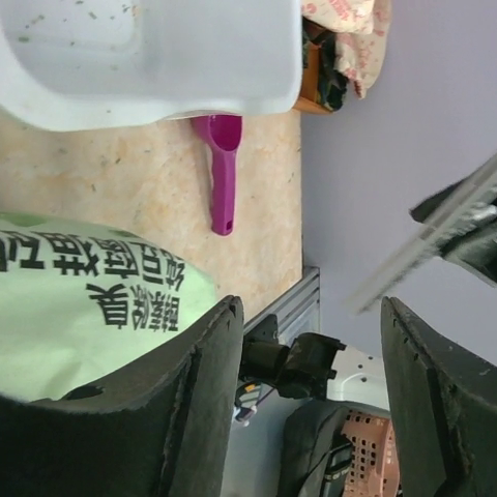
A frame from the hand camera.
the magenta scoop left-right relation to gripper: left
the magenta scoop depth from viewpoint: 51.5 cm
